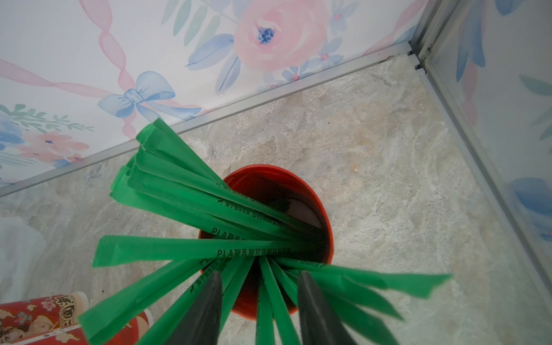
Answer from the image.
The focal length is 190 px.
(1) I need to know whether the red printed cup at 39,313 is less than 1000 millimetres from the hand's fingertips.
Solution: yes
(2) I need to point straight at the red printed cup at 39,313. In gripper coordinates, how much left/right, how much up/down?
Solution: 335 millimetres to the left, then 215 millimetres down
